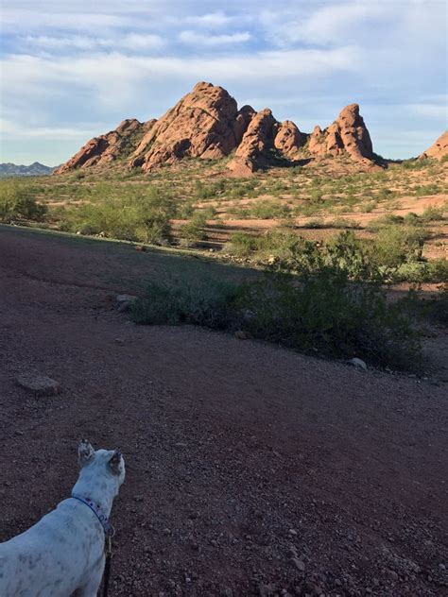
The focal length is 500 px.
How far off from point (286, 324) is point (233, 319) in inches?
45.1

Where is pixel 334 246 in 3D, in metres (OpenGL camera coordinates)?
(4.29, 2.04, -19.62)

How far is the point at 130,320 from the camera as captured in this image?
9398 mm

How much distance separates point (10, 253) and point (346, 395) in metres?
10.6

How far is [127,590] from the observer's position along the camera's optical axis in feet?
10.2

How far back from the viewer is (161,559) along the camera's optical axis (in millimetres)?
3375

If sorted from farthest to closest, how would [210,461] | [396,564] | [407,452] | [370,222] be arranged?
[370,222]
[407,452]
[210,461]
[396,564]

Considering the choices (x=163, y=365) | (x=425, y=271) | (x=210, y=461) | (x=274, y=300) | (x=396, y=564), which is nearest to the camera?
(x=396, y=564)

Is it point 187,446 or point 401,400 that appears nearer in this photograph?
point 187,446

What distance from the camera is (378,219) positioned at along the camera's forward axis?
29281mm

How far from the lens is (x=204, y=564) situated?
340 centimetres

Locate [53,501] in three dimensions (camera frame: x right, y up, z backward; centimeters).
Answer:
(-126, -150, -372)

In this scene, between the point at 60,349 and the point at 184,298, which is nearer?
the point at 60,349

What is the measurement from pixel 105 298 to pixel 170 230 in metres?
14.8

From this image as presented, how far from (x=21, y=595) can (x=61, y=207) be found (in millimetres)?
34963

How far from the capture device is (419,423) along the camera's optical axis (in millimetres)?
6441

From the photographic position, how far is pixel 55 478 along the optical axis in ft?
13.1

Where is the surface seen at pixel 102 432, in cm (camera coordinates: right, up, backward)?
(-117, -129, -484)

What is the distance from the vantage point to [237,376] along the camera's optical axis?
23.3 feet

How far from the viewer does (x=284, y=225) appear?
1093 inches

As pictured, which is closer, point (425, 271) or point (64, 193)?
point (425, 271)

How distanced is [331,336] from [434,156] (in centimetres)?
7382

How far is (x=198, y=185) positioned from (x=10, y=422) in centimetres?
5714
